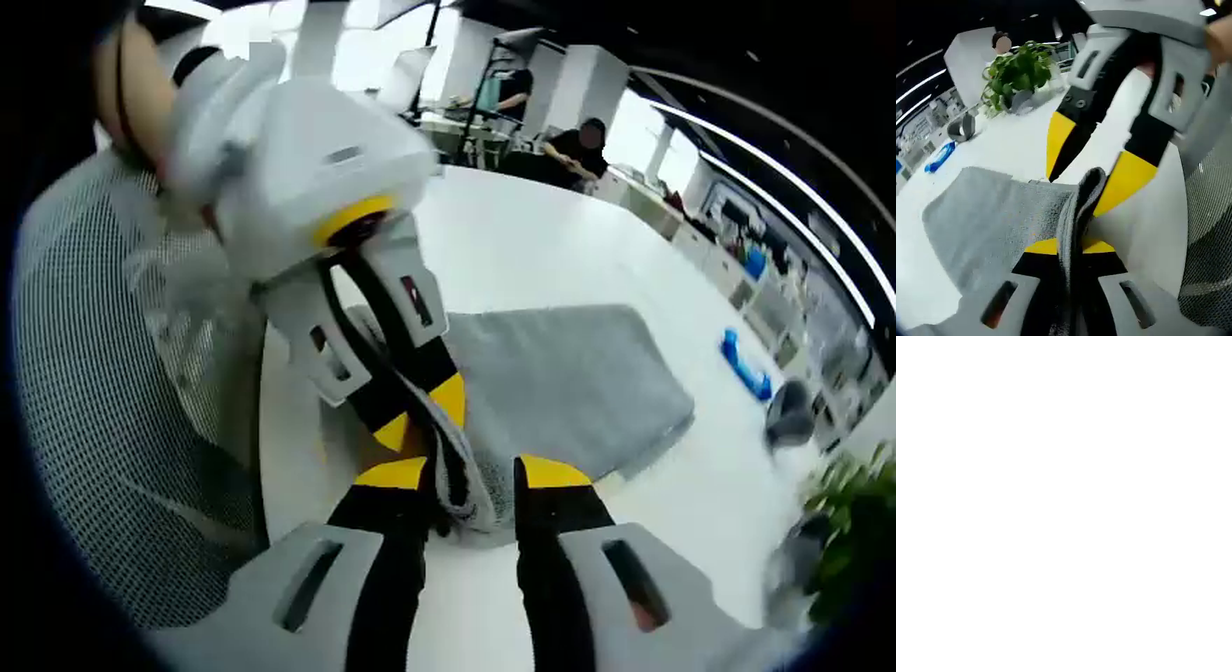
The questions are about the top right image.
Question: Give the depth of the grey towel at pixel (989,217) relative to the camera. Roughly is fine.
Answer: 18 cm.

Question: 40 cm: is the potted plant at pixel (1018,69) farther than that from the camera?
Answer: Yep.

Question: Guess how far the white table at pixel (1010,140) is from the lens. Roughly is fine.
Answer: 36 cm.

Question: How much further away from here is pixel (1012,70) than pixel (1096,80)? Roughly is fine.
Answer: Approximately 40 cm.

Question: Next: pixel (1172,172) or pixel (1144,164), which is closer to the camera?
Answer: Pixel (1144,164) is closer.

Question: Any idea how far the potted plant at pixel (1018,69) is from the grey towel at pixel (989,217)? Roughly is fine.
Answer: Looks like 56 cm.

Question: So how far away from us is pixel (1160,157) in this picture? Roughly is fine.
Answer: It's roughly 7 cm from the lens.

